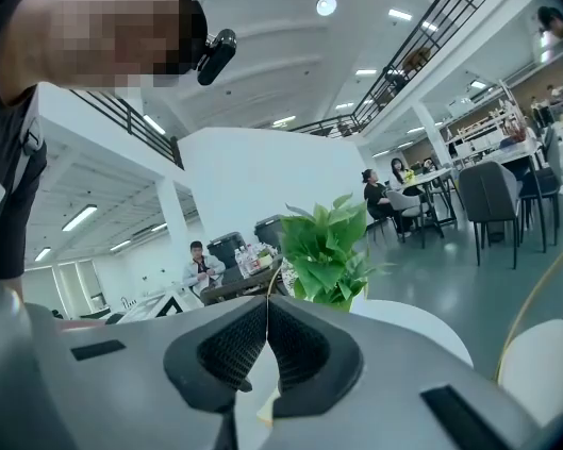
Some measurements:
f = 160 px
Input: Which of the two, the spot at pixel x=396, y=289 or the leafy green plant located at x=327, y=255, is further from the camera?
Output: the spot at pixel x=396, y=289
Input: What's the camera's distance to the spot at pixel x=262, y=263?
Output: 1.31 metres
Input: depth check: the spot at pixel x=210, y=164 beyond the spot at pixel x=136, y=166? Return a boolean.
Output: true
Input: Compute the depth of the spot at pixel x=386, y=86 in camera coordinates.
Output: 3.42 metres
Input: The spot at pixel x=395, y=284 or the spot at pixel x=298, y=140: which one is farther away from the camera?
Output: the spot at pixel x=298, y=140
